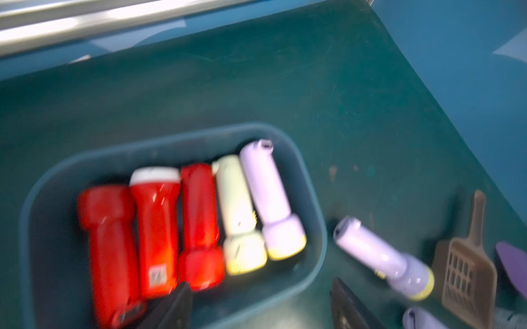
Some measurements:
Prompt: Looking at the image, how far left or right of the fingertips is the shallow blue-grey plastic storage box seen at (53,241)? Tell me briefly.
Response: I'd say 17.3 cm left.

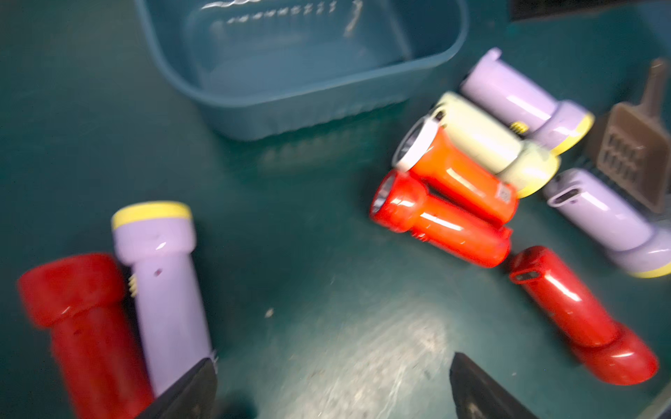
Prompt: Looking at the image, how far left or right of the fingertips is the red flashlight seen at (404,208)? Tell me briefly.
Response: I'd say 5.6 cm right.

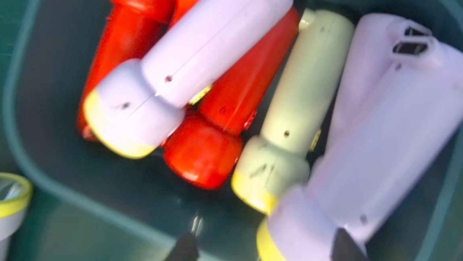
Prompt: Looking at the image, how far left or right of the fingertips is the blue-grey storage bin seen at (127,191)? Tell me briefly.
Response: I'd say 8.4 cm left.

